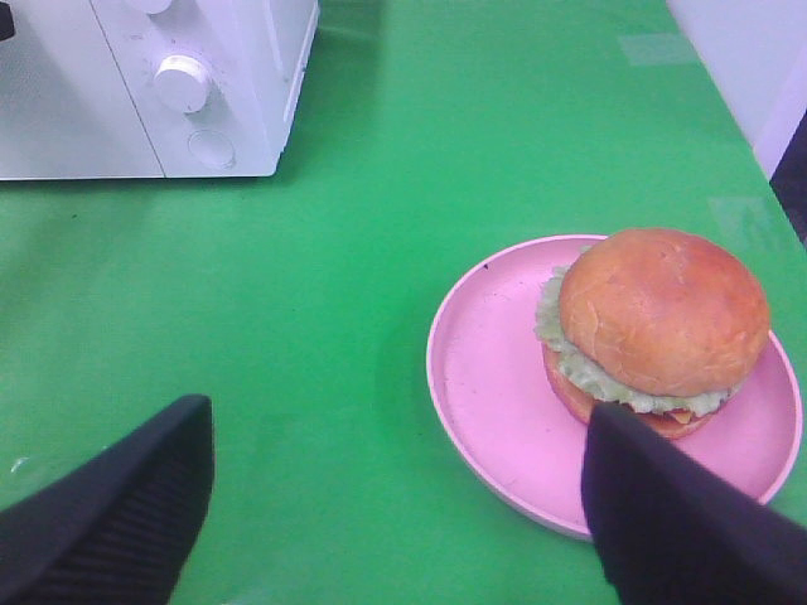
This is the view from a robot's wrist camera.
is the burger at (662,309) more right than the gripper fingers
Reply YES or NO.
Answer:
YES.
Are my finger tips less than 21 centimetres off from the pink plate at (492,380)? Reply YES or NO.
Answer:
NO.
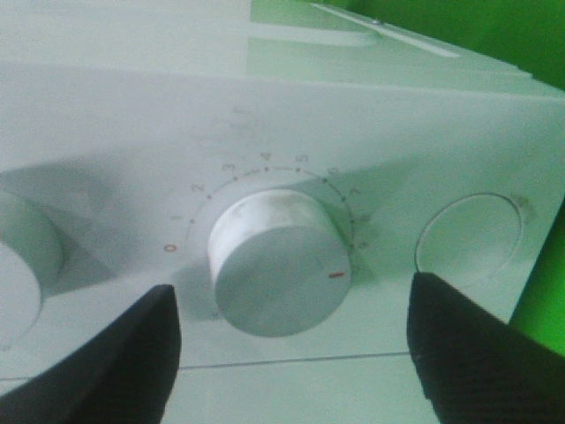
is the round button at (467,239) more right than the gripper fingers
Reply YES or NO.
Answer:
YES.
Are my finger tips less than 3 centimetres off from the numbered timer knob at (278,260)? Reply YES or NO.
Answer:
YES.
